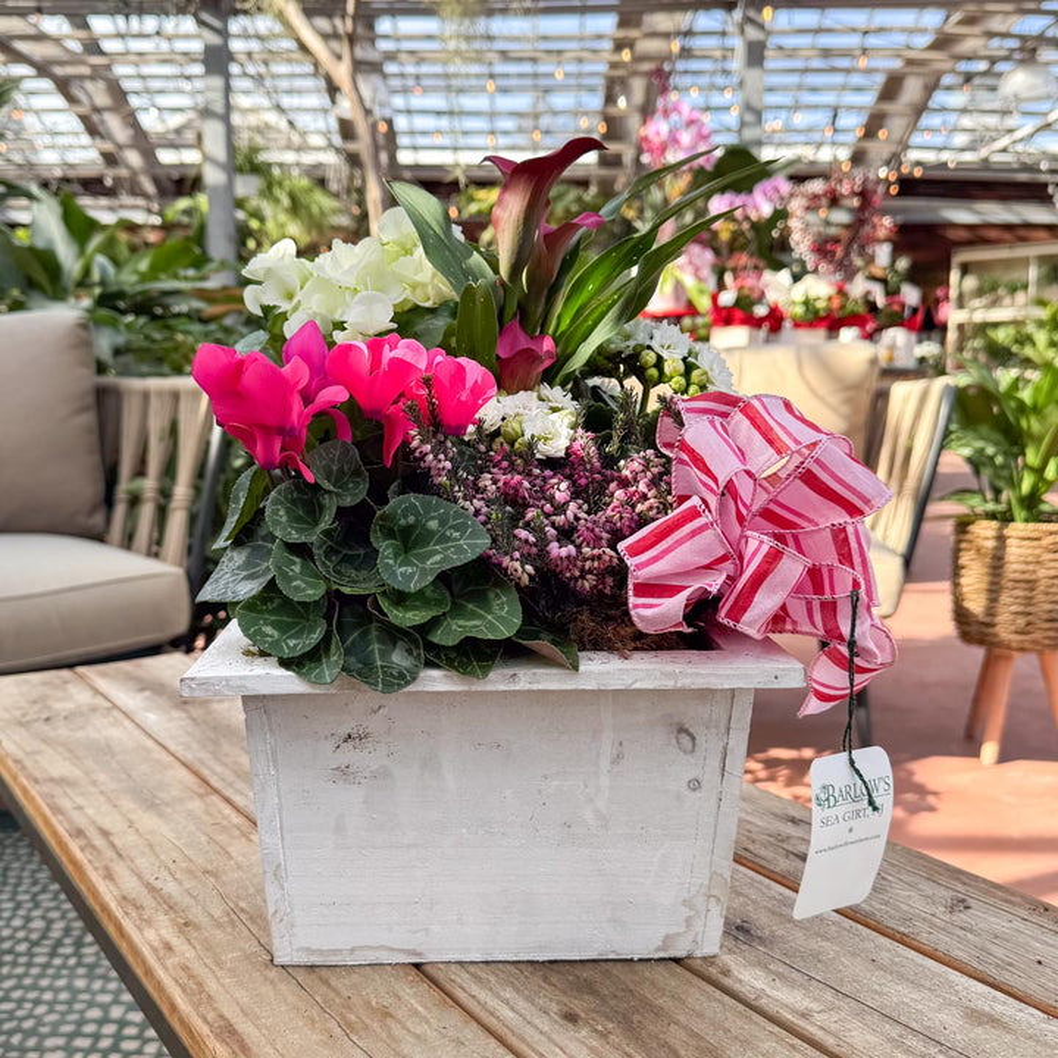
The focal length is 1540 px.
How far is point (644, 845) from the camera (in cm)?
74.9
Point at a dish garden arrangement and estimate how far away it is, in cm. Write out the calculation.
Position in the image: (512, 585)
Endpoints: (512, 162), (512, 955)
Apparent size = 955 - 162 = 793 px
True size ≈ 37.9 cm
Depth = focal length · true size / apparent size = 1540 · 37.9 / 793 = 73.6 cm
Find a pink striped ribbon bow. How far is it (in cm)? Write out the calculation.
Position in the image: (763, 534)
Endpoints: (678, 401), (860, 686)
Apparent size = √((860 - 678)² + (686 - 401)²) = 338 px
True size ≈ 15.6 cm
Depth = focal length · true size / apparent size = 1540 · 15.6 / 338 = 71.1 cm
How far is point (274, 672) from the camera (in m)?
0.700
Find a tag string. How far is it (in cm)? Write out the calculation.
Position in the image: (851, 706)
Endpoints: (854, 588), (872, 808)
Apparent size = √((872 - 854)² + (808 - 588)²) = 221 px
True size ≈ 10.4 cm
Depth = focal length · true size / apparent size = 1540 · 10.4 / 221 = 72.5 cm
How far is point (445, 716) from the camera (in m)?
0.726
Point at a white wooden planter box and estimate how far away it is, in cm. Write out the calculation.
Position in the image: (498, 804)
Endpoints: (260, 817), (736, 791)
Apparent size = √((736 - 260)² + (817 - 791)²) = 477 px
True size ≈ 22.9 cm
Depth = focal length · true size / apparent size = 1540 · 22.9 / 477 = 73.9 cm
